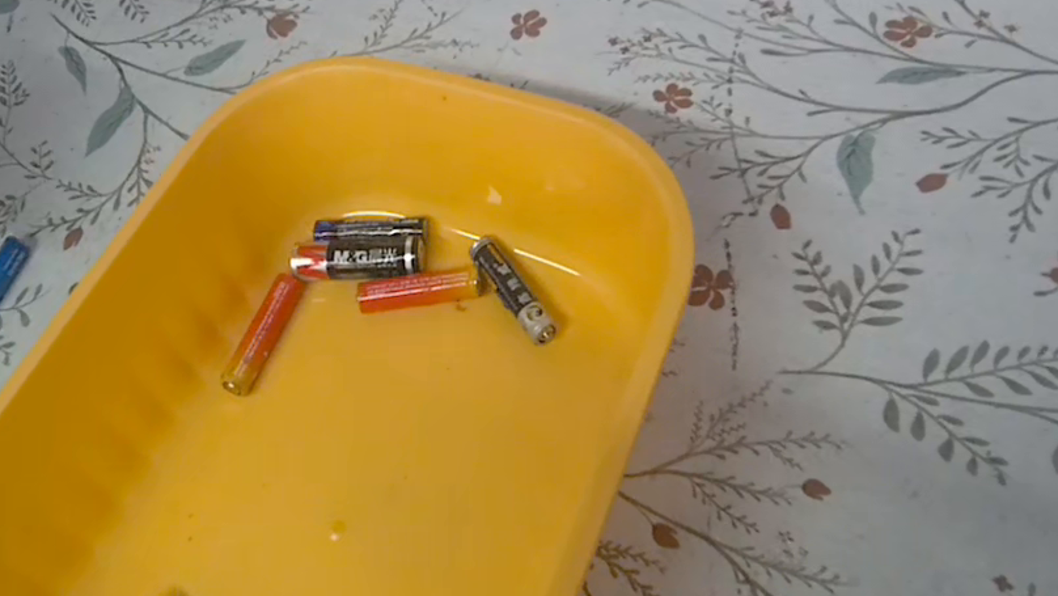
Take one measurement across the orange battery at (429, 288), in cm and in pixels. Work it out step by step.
Real span ≈ 4.4 cm
Edge pixels: (358, 298), (481, 282)
Span in pixels = √((481 − 358)² + (298 − 282)²) = 124 px
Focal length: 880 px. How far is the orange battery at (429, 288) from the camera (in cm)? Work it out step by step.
Distance from the camera = focal length × real span / span in pixels = 880 × 4.4 / 124 = 31.2 cm
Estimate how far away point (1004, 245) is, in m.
0.283
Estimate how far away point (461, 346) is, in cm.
30.2
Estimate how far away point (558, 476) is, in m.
0.271
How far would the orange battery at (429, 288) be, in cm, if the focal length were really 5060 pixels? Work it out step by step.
Distance from the camera = focal length × real span / span in pixels = 5060 × 4.4 / 124 = 179.5 cm
